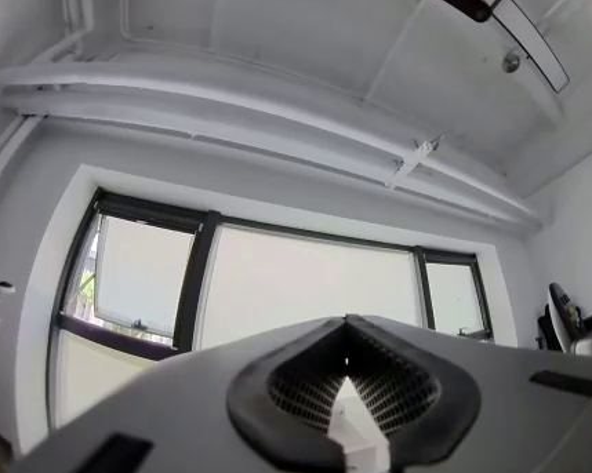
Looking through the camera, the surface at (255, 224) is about 147 cm away.
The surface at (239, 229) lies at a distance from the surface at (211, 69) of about 136 cm.
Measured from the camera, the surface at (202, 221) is 138 cm away.
